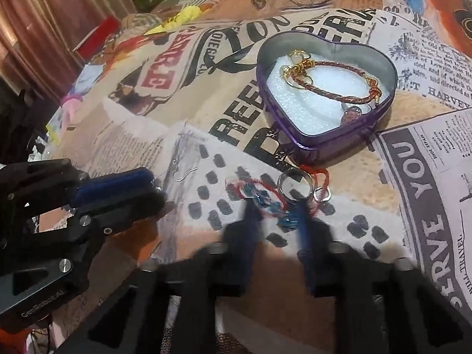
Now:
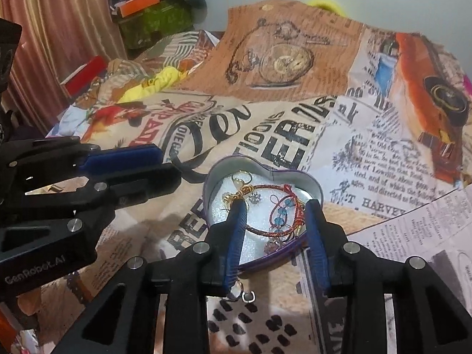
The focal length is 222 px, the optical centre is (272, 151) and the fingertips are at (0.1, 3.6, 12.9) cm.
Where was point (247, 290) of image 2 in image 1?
[319, 185]
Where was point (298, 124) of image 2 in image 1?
[348, 19]
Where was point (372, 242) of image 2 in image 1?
[447, 130]
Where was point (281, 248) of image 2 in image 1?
[361, 117]
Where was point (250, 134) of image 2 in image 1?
[298, 27]
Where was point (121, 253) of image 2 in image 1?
[151, 157]
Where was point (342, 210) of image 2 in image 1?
[410, 95]
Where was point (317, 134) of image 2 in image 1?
[369, 28]
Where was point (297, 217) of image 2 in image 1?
[372, 88]
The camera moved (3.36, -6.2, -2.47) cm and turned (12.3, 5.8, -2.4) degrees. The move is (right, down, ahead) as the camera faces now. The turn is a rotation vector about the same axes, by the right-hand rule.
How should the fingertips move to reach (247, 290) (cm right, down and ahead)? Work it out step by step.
Match in image 1: (319, 185)
Lens distortion: too large to triangulate
Depth by eye ≈ 15.0 cm
Right of the camera ≈ -2.0 cm
Down from the camera ≈ 11.0 cm
Offset = (right, down, depth) − fingertips = (-2.0, 11.0, 15.0) − (0.1, 3.6, 12.9) = (-2.1, 7.4, 2.1) cm
Between the fingers? no
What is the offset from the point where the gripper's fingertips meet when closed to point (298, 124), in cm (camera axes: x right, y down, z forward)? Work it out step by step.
Match in image 1: (348, 19)
Lens distortion: too large to triangulate
Depth by eye ≈ 25.6 cm
Right of the camera = (x − centre x) × depth ÷ focal length = (298 − 272) × 25.6 ÷ 222 = 3.0 cm
Down from the camera = (y − centre y) × depth ÷ focal length = (124 − 151) × 25.6 ÷ 222 = -3.1 cm
Offset = (right, down, depth) − fingertips = (3.0, -3.1, 25.6) − (0.1, 3.6, 12.9) = (2.9, -6.7, 12.7) cm
Between the fingers? no
